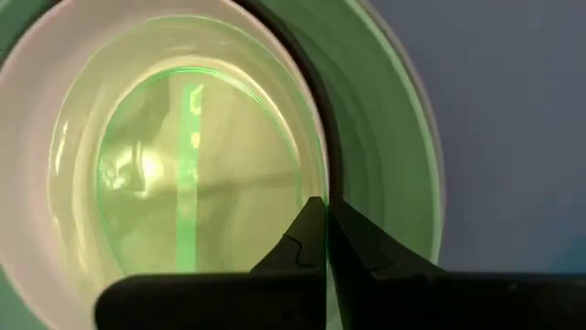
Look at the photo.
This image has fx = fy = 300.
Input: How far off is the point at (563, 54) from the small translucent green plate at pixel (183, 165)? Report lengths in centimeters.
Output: approximately 20.5 centimeters
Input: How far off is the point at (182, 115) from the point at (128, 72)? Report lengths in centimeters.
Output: approximately 4.2 centimeters
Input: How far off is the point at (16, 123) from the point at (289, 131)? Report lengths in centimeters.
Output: approximately 15.7 centimeters
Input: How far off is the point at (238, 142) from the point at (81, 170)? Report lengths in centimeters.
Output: approximately 10.2 centimeters
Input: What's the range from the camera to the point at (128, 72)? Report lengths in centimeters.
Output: approximately 16.4 centimeters
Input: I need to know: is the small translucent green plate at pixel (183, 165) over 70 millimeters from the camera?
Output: yes
